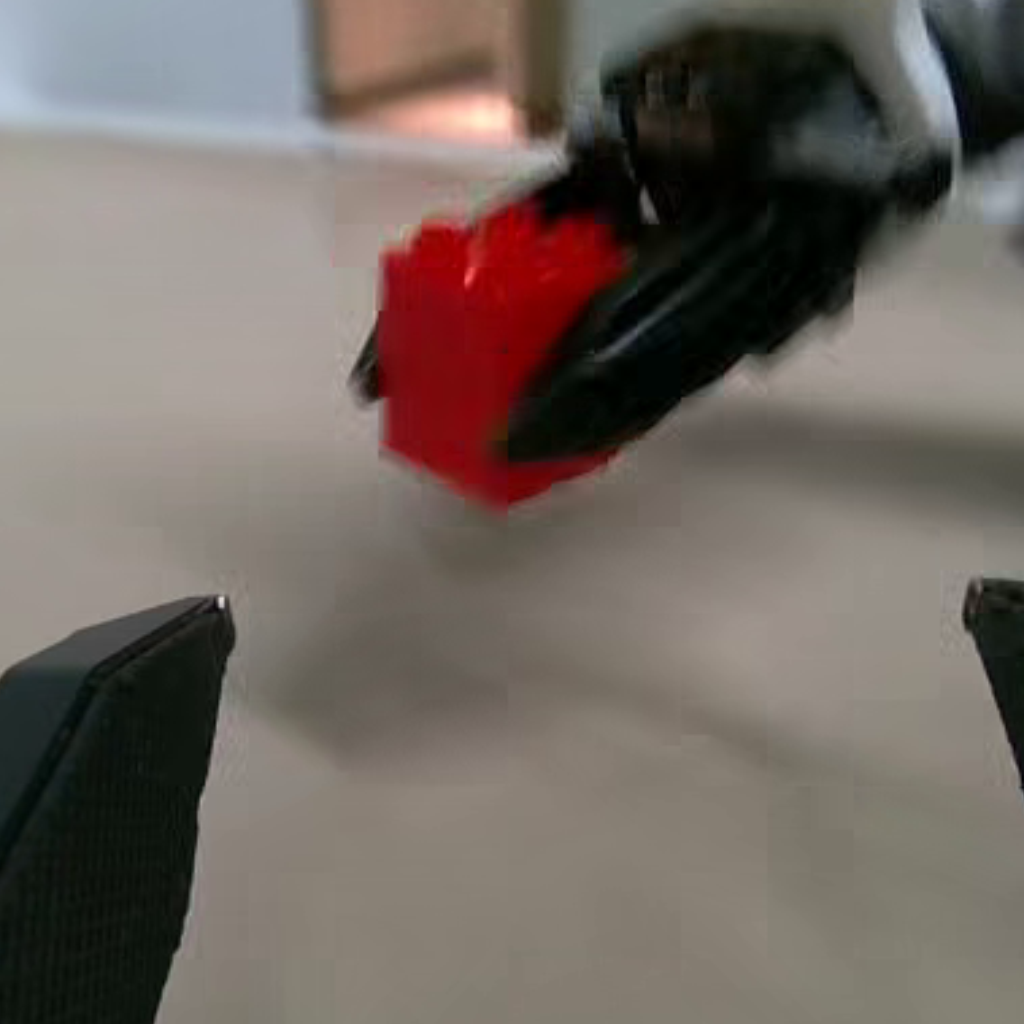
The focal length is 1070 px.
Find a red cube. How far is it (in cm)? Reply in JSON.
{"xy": [482, 298], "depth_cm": 18.3}
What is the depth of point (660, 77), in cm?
21.6
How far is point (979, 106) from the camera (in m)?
0.26
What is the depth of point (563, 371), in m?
0.19
